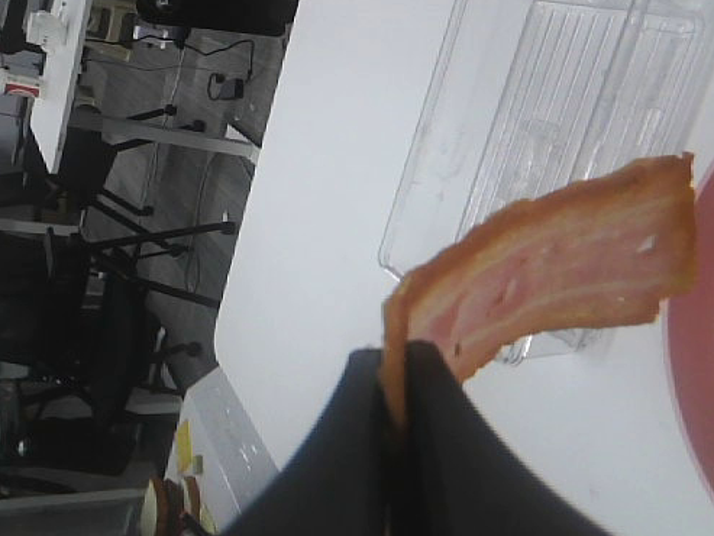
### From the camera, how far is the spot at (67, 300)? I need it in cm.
258cm, roughly.

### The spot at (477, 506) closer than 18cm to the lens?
yes

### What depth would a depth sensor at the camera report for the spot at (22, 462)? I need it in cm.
Roughly 263cm.

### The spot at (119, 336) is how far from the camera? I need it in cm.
Close to 248cm.

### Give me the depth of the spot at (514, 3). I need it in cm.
43cm from the camera.

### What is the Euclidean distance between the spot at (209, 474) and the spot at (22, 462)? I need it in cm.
approx 152cm

